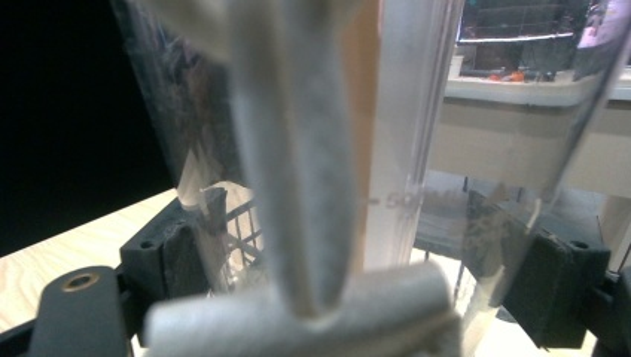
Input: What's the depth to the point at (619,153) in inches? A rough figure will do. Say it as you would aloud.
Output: forty-five inches
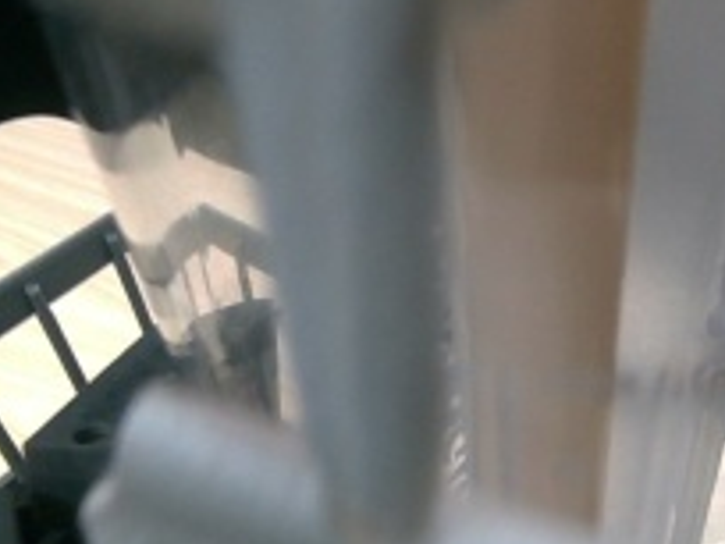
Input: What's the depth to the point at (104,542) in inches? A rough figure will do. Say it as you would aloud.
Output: three inches
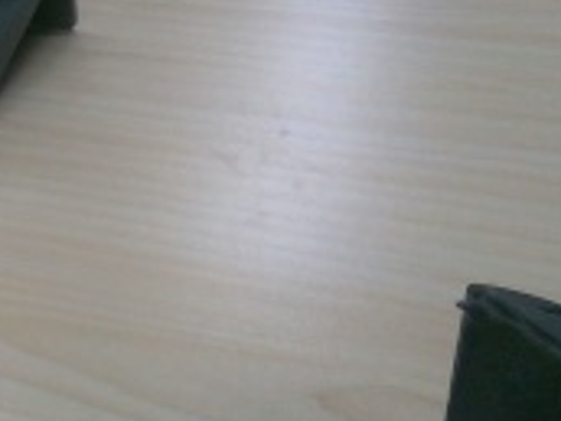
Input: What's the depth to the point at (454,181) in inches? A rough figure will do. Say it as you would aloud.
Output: ten inches
